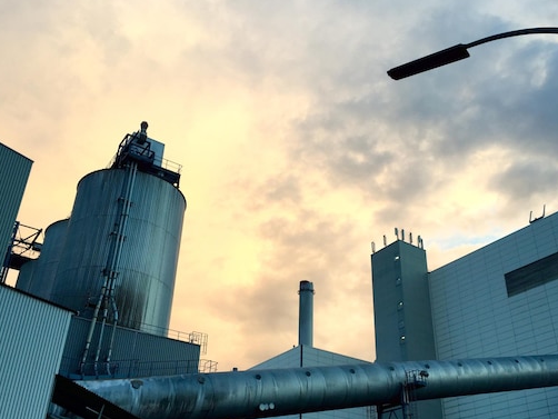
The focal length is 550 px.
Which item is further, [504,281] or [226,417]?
[504,281]

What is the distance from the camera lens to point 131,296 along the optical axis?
1094 inches

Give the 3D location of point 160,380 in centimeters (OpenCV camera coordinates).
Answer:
(-445, 645, 2078)

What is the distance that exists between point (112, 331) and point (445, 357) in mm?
29412

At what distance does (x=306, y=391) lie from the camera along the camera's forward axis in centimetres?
2403

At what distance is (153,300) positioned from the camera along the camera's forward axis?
28.7 m

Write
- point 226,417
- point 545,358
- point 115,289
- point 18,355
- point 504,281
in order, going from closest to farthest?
point 18,355, point 226,417, point 115,289, point 545,358, point 504,281

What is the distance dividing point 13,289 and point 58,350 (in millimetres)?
2394

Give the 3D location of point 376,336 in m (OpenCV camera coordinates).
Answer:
(8.57, 11.17, 48.08)

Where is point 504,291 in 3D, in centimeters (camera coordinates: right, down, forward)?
(1736, 634, 4184)

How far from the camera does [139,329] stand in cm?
2725

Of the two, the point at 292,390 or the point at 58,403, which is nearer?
the point at 58,403

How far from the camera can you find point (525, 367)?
31456 mm

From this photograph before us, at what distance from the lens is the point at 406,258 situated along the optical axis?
4843 centimetres

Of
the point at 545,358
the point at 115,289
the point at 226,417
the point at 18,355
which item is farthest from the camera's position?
the point at 545,358

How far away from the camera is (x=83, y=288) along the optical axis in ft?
89.9

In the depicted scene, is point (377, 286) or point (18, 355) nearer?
point (18, 355)

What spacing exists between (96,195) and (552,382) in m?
28.9

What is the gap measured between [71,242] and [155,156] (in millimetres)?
7245

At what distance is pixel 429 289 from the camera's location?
48591 mm

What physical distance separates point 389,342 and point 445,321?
5014 millimetres

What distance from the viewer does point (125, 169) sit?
103 ft

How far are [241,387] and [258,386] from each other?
845mm
